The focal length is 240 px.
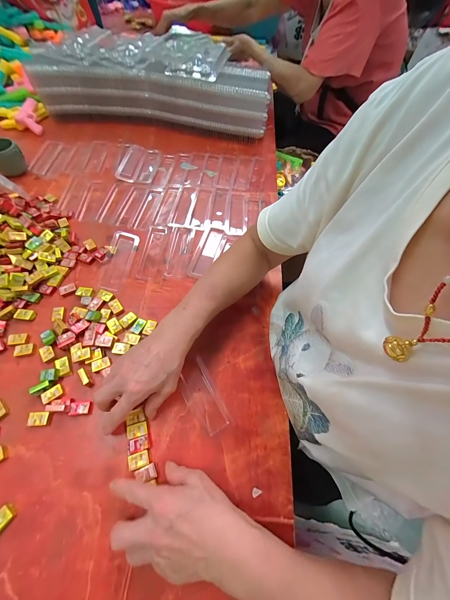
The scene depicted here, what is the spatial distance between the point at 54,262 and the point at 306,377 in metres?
0.468

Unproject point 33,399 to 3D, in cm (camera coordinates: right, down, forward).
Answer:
(-27.0, 14.0, 34.9)

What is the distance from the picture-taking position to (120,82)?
626 millimetres

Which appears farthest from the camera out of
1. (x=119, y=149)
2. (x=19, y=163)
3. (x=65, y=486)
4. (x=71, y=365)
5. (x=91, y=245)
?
(x=119, y=149)

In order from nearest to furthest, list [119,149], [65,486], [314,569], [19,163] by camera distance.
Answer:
[314,569] → [65,486] → [19,163] → [119,149]

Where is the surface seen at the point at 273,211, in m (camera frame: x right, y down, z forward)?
(0.068, -0.126, 0.339)

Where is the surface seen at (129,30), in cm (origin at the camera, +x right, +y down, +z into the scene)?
(-41.8, -118.1, 103.9)

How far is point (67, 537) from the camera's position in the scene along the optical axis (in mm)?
284

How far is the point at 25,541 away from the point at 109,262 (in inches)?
15.31

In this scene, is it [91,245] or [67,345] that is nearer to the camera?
[67,345]

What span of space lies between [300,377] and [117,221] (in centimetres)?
46.7

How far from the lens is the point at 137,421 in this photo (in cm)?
33.4

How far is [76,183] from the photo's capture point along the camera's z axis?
0.565 meters

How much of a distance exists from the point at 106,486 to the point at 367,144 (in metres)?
0.469

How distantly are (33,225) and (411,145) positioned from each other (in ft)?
1.881

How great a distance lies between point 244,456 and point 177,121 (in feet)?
2.656

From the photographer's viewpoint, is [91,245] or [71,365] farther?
[91,245]

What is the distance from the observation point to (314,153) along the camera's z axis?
86.8 cm

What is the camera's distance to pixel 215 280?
13.99 inches

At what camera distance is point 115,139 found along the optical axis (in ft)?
2.403

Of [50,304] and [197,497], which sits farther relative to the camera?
[50,304]

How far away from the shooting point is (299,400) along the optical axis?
1.002 feet

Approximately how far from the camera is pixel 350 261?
22.1 cm
